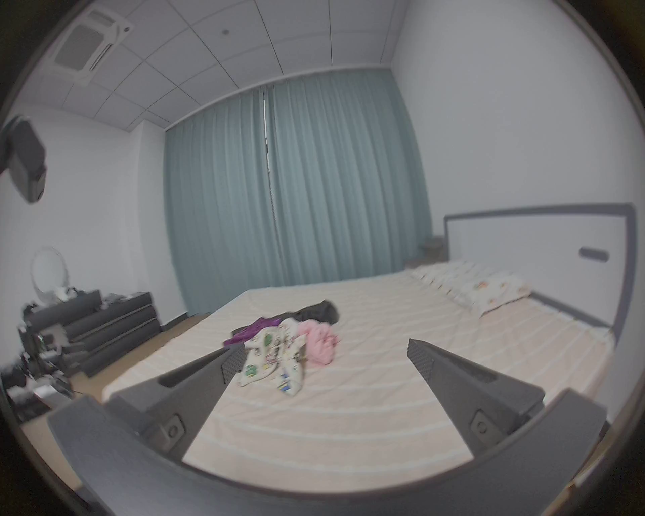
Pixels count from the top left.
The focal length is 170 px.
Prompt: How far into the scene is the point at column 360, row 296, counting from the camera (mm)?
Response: 1101 mm

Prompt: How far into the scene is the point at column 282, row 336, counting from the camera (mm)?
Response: 596 mm

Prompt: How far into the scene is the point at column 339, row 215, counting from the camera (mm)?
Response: 1734 mm

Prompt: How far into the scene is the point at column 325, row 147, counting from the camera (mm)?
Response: 1634 mm

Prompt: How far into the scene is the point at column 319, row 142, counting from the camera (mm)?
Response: 1630 mm

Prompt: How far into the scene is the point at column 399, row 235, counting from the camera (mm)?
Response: 1742 mm

